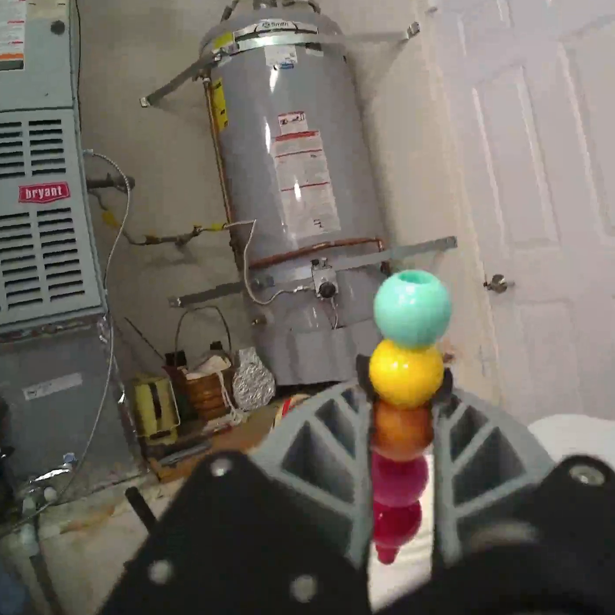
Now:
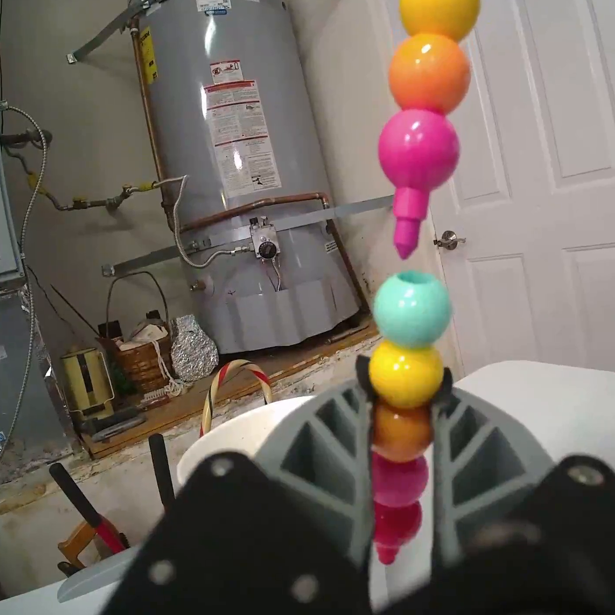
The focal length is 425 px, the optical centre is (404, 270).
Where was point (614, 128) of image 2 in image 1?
out of view
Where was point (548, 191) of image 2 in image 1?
[598, 241]
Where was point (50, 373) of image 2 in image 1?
[122, 400]
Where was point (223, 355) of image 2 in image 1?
[280, 387]
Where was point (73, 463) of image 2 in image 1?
[140, 485]
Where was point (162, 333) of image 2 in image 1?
[225, 364]
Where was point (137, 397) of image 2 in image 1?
[199, 423]
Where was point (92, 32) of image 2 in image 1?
[164, 79]
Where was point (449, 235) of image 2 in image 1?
[499, 278]
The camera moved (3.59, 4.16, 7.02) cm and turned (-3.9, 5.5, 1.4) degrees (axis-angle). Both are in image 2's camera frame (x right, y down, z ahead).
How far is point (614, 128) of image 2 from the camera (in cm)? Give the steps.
In image 1: out of view, so can't triangulate
Depth by eye: about 107.7 cm
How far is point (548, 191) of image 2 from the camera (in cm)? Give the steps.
In image 1: (598, 241)
Lens distortion: small
Without the rotation = (598, 241) rotated by (3.9, -5.5, -1.4) degrees = (551, 209)
Parallax in y = 209 - 191 = 18 px
Pixels from centre = 209 - 270 = -61 px
Depth = (focal length * move down - pixels from centre * move ahead) / parallax = (425 * 4.16 - (-61) * 7.02) / 18 = (1768 - (-428.22)) / 18 = 2196.22 / 18 = 122.0 cm
